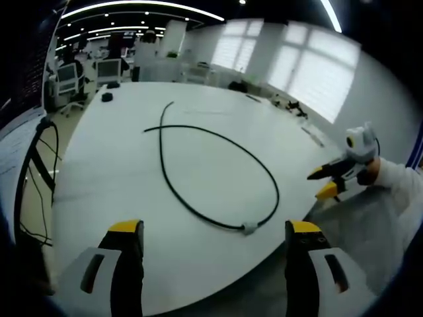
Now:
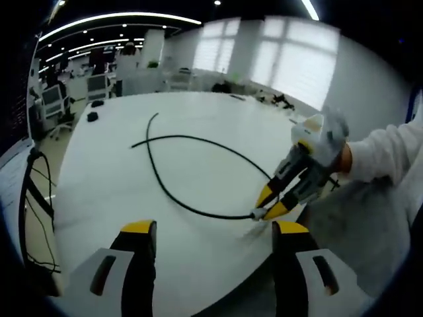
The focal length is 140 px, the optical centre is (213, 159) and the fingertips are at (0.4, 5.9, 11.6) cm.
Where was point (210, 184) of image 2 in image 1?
[217, 179]
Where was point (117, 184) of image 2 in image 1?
[122, 166]
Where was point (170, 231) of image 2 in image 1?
[166, 222]
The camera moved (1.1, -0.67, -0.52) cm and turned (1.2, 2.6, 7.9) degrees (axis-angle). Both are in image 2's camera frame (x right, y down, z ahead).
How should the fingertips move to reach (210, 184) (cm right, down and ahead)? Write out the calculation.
In image 1: (217, 179)
Lens distortion: small
Without the rotation = (217, 179) rotated by (-1.2, -2.6, -7.9) degrees = (214, 182)
Parallax in x = 214 - 210 = 4 px, too small to triangulate
Depth ≈ 33.1 cm
Right of the camera = (x - centre x) · depth / focal length = (210 - 213) · 33.1 / 140 = -0.7 cm
Down from the camera = (y - centre y) · depth / focal length = (184 - 159) · 33.1 / 140 = 5.9 cm
Offset = (right, down, depth) - fingertips = (-0.7, 5.9, 33.1) - (0.4, 5.9, 11.6) = (-1.1, 0.0, 21.5) cm
Between the fingers? no
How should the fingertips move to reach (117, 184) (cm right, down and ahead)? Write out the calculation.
In image 1: (122, 166)
Lens distortion: too large to triangulate
Depth ≈ 26.3 cm
Right of the camera ≈ -22.0 cm
Down from the camera ≈ 5.8 cm
Offset = (right, down, depth) - fingertips = (-22.0, 5.8, 26.3) - (0.4, 5.9, 11.6) = (-22.4, -0.1, 14.7) cm
Between the fingers? no
